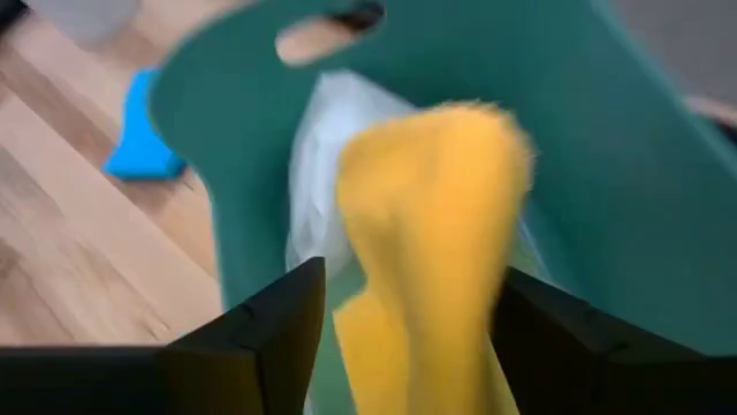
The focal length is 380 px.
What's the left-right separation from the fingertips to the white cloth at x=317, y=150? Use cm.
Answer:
3.6 centimetres left
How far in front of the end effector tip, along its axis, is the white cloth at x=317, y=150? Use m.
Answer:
0.089 metres
